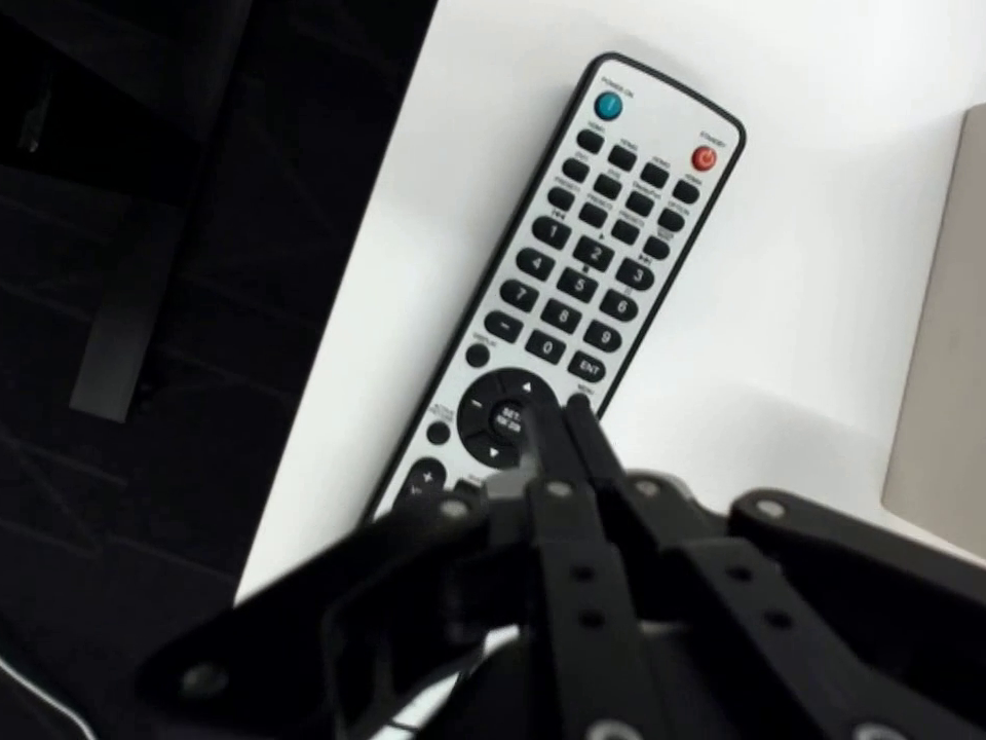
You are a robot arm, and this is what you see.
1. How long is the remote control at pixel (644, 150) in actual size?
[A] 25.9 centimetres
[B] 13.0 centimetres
B
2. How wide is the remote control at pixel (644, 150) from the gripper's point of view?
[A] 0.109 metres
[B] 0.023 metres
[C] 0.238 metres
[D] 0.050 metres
D
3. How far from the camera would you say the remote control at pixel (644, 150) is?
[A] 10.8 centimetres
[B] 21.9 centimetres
B
